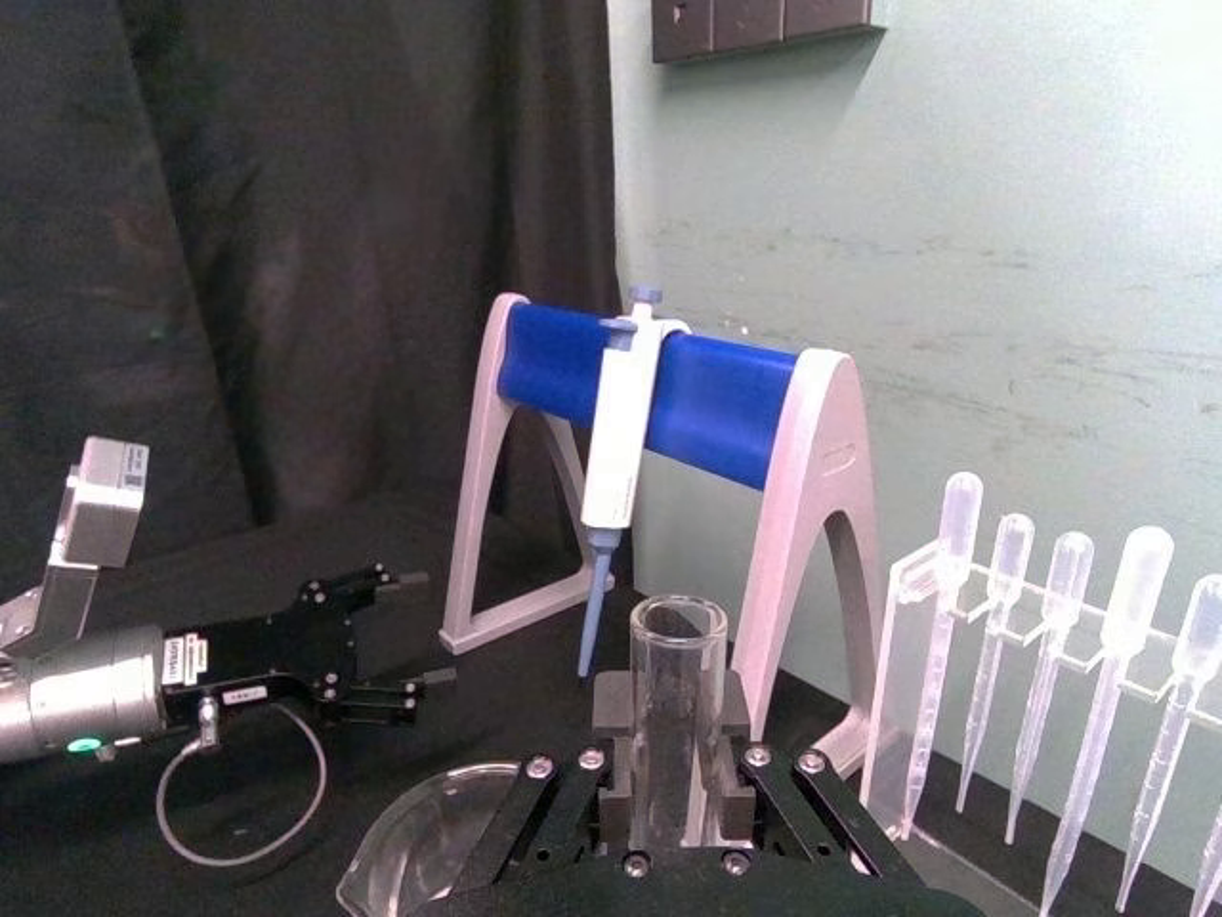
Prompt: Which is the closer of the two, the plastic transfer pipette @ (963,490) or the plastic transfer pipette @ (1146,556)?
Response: the plastic transfer pipette @ (1146,556)

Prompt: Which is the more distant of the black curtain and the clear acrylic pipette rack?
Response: the black curtain

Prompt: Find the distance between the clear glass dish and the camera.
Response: around 0.299m

